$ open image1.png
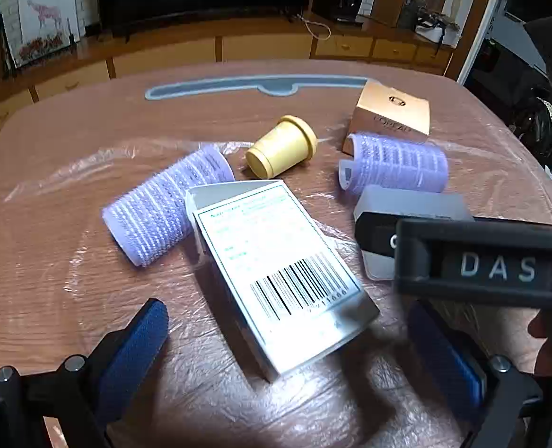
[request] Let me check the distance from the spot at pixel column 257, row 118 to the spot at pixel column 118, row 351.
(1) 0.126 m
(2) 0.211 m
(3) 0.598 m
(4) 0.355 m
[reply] 2
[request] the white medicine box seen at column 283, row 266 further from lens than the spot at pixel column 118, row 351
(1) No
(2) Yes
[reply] 2
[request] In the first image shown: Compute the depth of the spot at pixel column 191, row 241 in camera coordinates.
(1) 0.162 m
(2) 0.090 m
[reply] 1
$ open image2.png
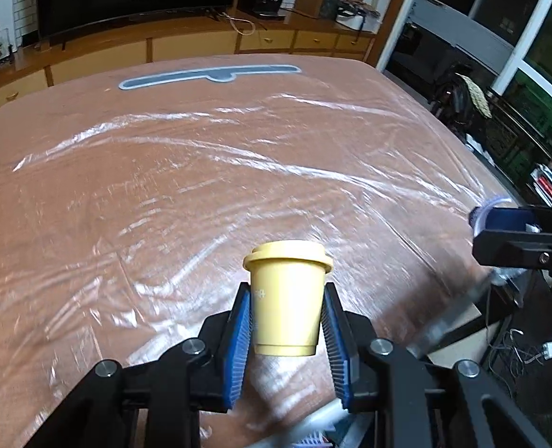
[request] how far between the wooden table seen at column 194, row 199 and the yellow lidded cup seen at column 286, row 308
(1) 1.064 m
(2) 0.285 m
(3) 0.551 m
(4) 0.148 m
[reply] 4
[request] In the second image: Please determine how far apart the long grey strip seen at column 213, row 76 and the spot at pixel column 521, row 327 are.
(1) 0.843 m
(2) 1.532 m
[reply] 2
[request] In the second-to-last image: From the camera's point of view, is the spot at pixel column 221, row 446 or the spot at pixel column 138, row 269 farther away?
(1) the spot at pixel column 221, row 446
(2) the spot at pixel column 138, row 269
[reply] 2
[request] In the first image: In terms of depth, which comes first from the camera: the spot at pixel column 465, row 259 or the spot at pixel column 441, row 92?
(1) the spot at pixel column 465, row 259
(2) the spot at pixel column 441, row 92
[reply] 1
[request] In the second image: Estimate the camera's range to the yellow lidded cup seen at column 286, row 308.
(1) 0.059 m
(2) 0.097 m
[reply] 2
